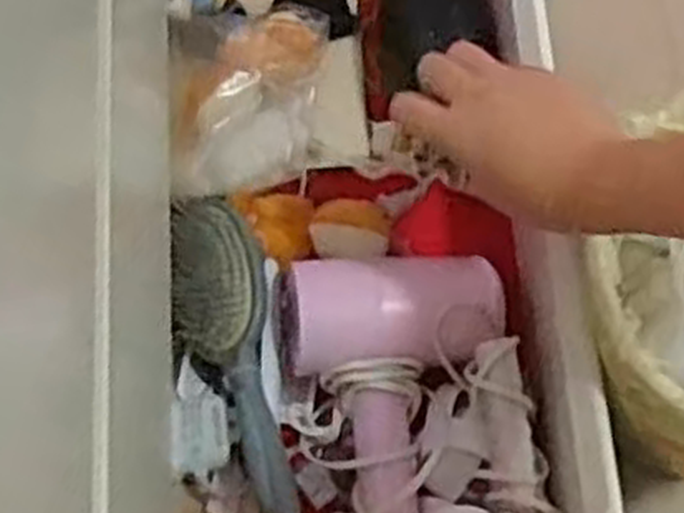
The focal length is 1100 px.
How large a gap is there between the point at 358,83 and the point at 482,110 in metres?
0.226

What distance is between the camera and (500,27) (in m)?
0.757

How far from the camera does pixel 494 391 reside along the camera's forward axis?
25.26 inches

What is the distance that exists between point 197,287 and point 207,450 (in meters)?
0.100

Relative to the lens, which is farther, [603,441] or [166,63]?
[166,63]

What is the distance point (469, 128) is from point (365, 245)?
16.2 centimetres

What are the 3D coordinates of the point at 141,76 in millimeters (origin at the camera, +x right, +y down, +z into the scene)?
(-130, -116, 718)

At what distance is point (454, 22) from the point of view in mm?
777

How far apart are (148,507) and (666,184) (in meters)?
0.378

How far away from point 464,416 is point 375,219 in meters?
0.146

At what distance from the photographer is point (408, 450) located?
65.7 centimetres

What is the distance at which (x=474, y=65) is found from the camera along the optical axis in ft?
1.881

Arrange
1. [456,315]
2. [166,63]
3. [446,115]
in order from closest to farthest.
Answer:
[446,115]
[456,315]
[166,63]

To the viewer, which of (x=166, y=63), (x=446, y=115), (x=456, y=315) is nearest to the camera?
(x=446, y=115)

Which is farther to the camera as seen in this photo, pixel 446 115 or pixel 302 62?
pixel 302 62

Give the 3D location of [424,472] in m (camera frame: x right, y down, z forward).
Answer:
(0.049, 0.129, 0.649)

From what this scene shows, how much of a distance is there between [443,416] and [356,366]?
61 mm

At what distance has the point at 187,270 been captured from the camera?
0.682 m

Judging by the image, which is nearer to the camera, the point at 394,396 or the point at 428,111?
the point at 428,111

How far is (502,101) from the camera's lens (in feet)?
1.830

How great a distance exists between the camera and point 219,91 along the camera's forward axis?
28.14 inches

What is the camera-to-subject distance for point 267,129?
0.717 m

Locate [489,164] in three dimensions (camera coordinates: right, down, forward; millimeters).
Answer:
(76, -47, 560)
